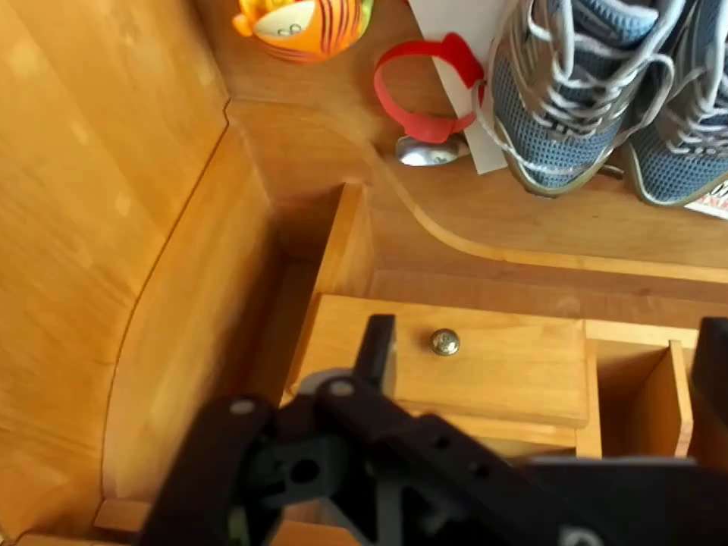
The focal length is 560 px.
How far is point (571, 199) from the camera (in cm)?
54.3
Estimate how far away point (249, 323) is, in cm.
55.5
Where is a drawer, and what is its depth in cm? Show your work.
Pixel: (510, 378)
Edge pixels: (305, 345), (585, 374)
Size in pixels = sqrt((585 - 305)^2 + (374 - 345)^2) = 281 px
Real size ≈ 20.4 cm
Distance = focal length * real size / size in pixels = 560 * 20.4 / 281 = 40.7 cm
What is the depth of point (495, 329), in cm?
41.8
